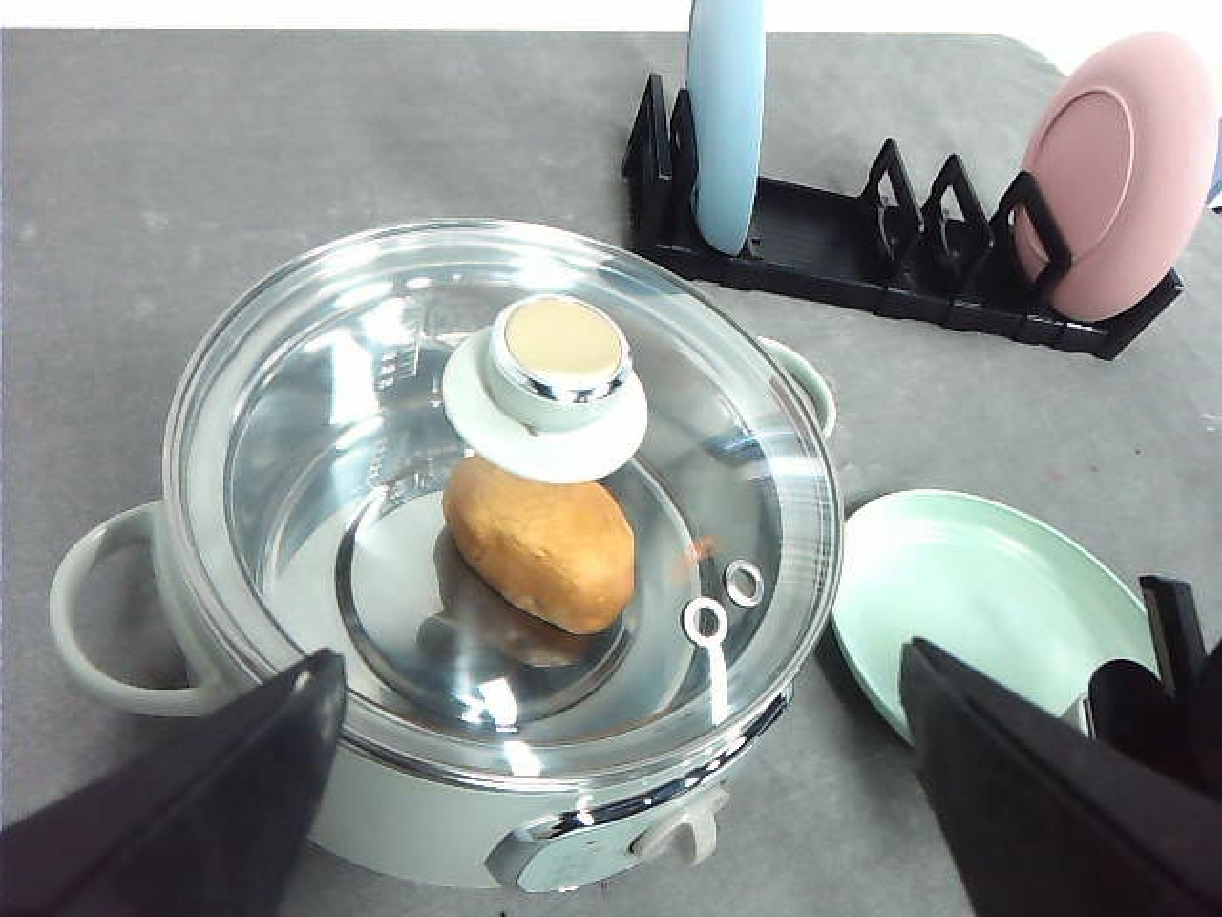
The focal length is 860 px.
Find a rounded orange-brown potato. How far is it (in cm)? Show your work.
Position in the image: (545, 541)
Endpoints: (448, 529), (634, 568)
Size in pixels = sqrt((634 - 448)**2 + (568 - 529)**2) = 190 px
True size ~ 8.2 cm
Depth = focal length * true size / size in pixels = 860 * 8.2 / 190 = 37.1 cm
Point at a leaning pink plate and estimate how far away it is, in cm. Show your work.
Position in the image: (1125, 172)
Endpoints: (1119, 41), (1119, 314)
Size in pixels = 314 - 41 = 273 px
True size ~ 18.5 cm
Depth = focal length * true size / size in pixels = 860 * 18.5 / 273 = 58.3 cm
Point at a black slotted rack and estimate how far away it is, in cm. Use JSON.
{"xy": [860, 251], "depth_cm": 69.7}
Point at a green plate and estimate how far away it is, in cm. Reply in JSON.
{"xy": [993, 602], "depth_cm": 52.4}
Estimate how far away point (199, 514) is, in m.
0.280
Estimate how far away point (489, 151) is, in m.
0.660
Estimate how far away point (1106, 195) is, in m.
0.599
